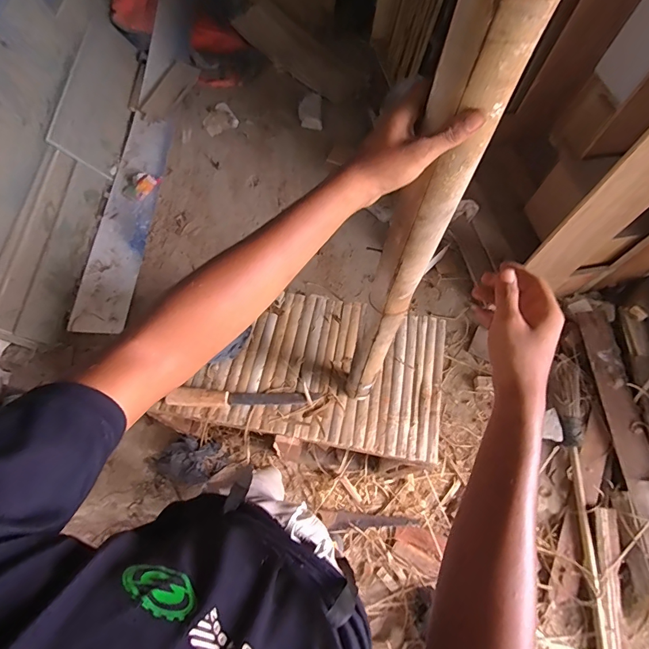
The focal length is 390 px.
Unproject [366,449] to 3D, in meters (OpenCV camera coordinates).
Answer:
(0.104, 0.312, 0.977)

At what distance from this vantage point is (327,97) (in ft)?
6.97

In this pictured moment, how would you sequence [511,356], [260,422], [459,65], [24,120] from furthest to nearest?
[24,120]
[260,422]
[511,356]
[459,65]

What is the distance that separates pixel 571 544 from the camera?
4.275 ft

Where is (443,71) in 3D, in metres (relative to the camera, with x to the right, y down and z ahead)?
(0.102, -0.217, 0.337)

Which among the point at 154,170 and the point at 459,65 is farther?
the point at 154,170

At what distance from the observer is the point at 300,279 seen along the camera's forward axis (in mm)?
1720

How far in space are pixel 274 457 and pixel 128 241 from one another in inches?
45.05

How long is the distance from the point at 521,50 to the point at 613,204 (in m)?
1.07

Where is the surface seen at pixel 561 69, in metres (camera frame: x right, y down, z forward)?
(1.012, -1.088, 1.673)

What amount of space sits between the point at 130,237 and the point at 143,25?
4.406 feet

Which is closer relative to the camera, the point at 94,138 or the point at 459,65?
the point at 459,65

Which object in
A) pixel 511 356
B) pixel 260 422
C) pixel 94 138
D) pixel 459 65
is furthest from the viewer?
pixel 94 138

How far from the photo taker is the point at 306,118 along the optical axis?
6.621ft

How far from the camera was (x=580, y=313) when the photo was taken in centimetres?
154.2

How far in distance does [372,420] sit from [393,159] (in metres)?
0.77

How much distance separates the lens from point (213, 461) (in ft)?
4.45

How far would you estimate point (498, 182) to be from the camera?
6.770 feet

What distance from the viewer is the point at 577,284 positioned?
1579 millimetres

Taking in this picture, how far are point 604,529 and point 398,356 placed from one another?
3.072 feet

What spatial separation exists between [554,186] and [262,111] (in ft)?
4.97

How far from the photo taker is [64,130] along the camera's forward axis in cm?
173.2

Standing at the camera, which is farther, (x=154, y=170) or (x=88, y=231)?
(x=154, y=170)
